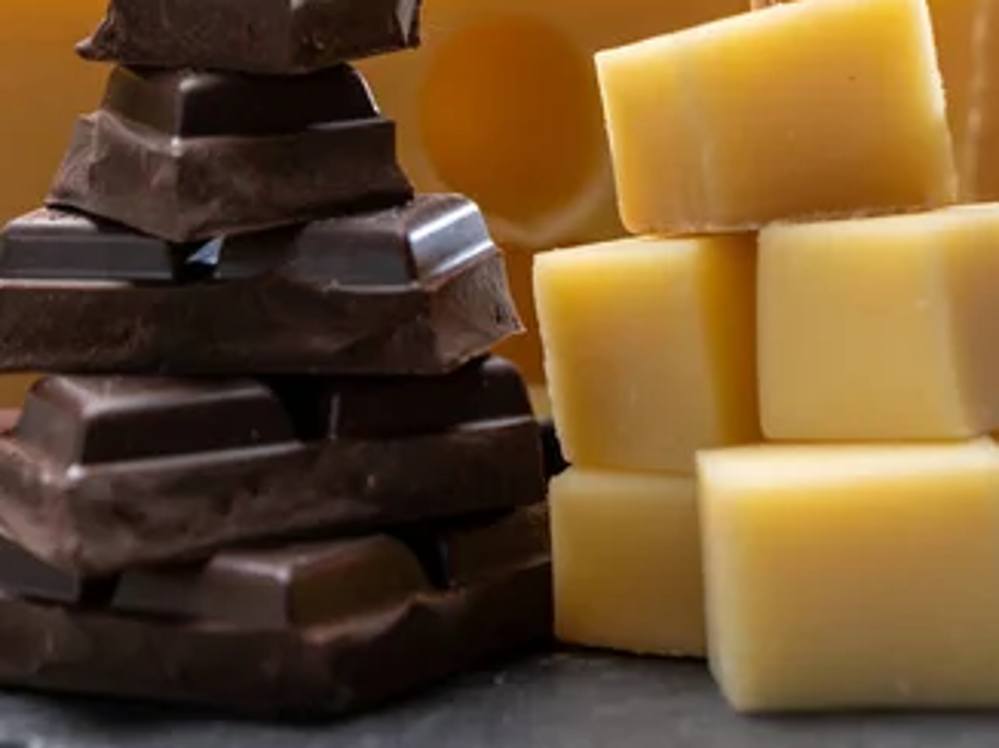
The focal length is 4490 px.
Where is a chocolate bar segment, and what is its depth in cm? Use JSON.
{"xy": [219, 167], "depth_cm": 38.5}
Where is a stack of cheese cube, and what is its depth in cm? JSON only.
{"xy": [801, 372], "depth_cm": 39.0}
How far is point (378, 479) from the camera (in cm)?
38.5
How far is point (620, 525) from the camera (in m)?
0.398
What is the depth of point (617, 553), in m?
0.397
